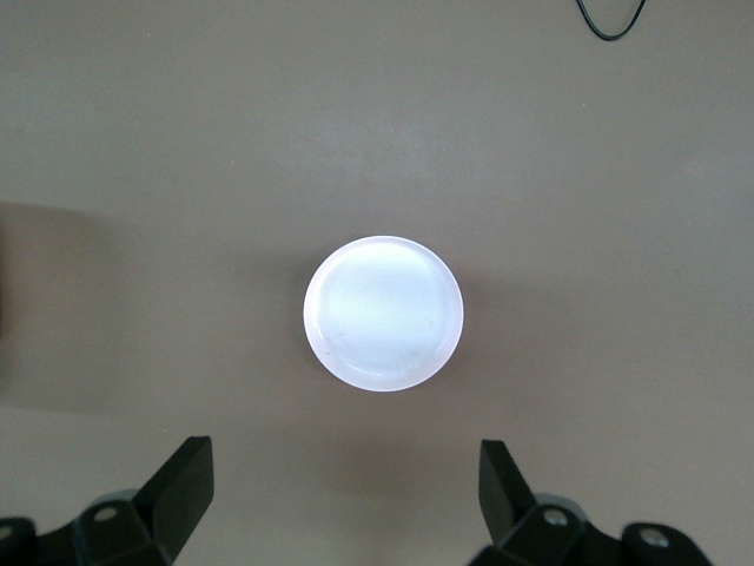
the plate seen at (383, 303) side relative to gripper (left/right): right
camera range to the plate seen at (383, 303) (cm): 54.0
